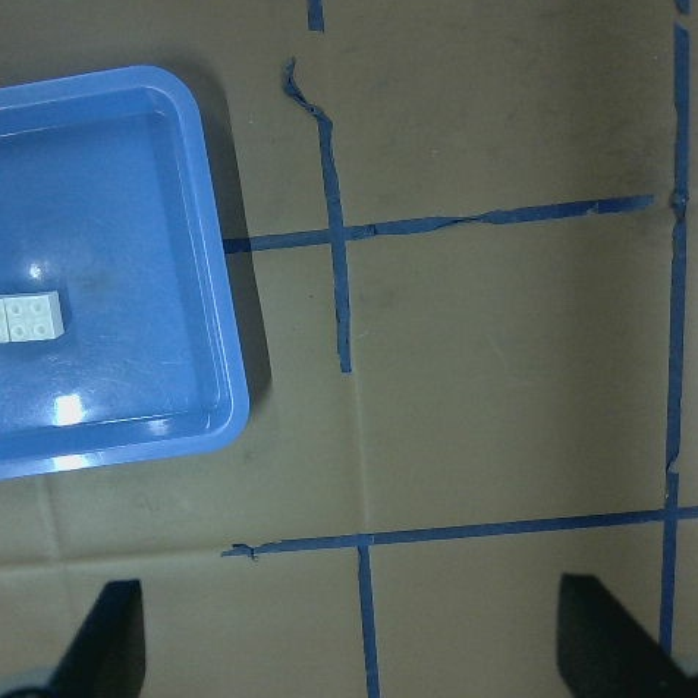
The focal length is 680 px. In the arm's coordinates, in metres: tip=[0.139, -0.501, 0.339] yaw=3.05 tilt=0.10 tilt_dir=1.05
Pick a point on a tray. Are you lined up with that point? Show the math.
Tray: at (119, 186)
Where the gripper would land: (332, 341)
Gap right in the image ≈ -0.148 m
Gap up in the image ≈ 0.112 m
Image right, in the arm's axes = (cos(yaw), sin(yaw)) = (cos(3.05), sin(3.05)) = (-0.996, 0.091)
Image up, in the arm's axes = (-sin(yaw), cos(yaw)) = (-0.091, -0.996)
Move = gap right · image right + gap up · image up = -0.148 · (-0.996, 0.091) + 0.112 · (-0.091, -0.996) = (0.137, -0.125) m
Goal = tip + move = (0.139, -0.501) + (0.137, -0.125) = (0.276, -0.626) m
Length of the move = √(0.137² + (-0.125)²) = 0.185 m
Lined up (within 0.02 m)? 0.185 ≥ 0.02, so no
